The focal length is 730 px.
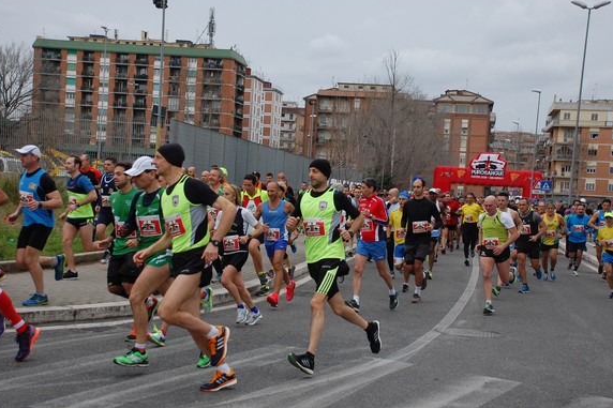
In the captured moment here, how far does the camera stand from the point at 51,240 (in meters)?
16.0

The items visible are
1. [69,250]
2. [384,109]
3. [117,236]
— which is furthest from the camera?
[384,109]

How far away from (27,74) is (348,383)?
58542 millimetres

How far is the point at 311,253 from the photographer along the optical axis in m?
7.39

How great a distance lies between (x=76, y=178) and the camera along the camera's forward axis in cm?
1148

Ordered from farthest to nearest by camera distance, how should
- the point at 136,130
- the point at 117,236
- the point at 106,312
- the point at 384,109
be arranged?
the point at 384,109
the point at 136,130
the point at 106,312
the point at 117,236

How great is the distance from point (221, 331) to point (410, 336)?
3326mm

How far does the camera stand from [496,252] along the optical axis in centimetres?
1170

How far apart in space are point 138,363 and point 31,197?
349 centimetres

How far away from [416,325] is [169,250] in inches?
168

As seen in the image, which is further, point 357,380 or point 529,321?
point 529,321

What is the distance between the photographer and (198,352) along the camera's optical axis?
23.7ft

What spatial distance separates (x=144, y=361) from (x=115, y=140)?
2463cm

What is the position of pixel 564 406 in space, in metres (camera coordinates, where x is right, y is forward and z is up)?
(2.07, 5.82, -1.62)

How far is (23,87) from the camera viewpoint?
59083mm

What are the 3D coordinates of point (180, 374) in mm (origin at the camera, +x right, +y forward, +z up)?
(-1101, 6348, -1490)

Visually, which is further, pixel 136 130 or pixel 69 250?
pixel 136 130

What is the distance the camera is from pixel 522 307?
12302 millimetres

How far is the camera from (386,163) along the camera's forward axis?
5499 centimetres

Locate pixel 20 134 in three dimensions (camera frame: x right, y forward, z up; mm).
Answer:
(-9581, 24355, 2337)

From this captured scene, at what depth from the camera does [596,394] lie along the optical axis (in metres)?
6.28

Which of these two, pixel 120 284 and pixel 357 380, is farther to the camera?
pixel 120 284

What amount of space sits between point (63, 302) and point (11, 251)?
4.53m
